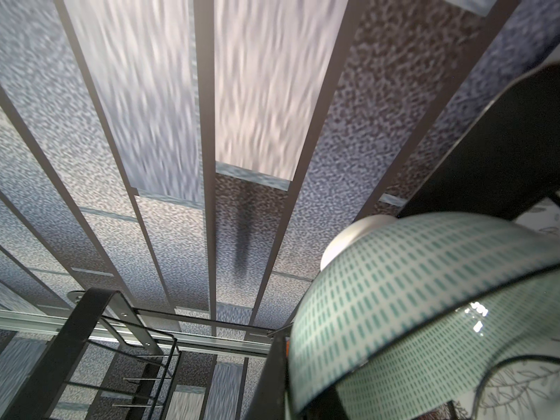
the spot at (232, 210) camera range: 29.6 centimetres
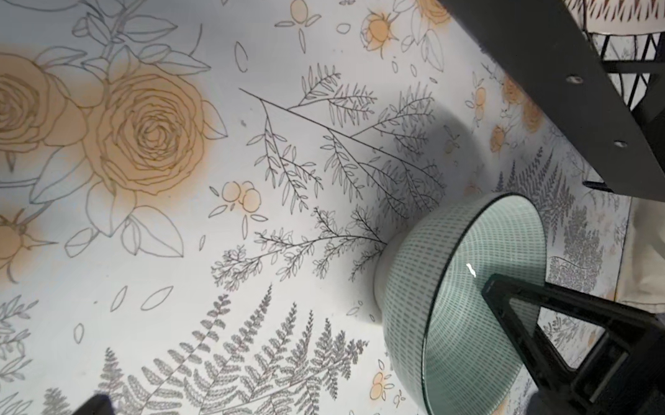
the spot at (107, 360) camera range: 14.8 centimetres
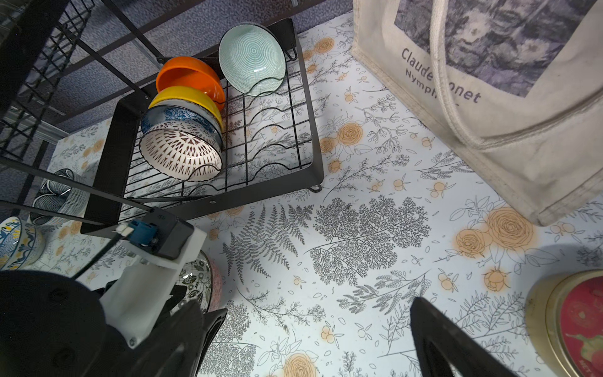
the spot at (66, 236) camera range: 46.5 centimetres
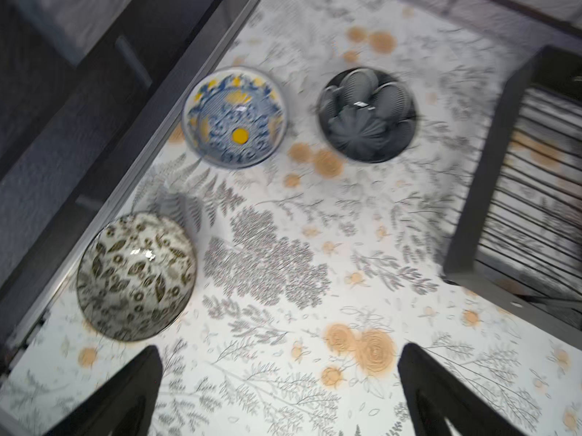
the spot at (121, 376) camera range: 7.7 centimetres
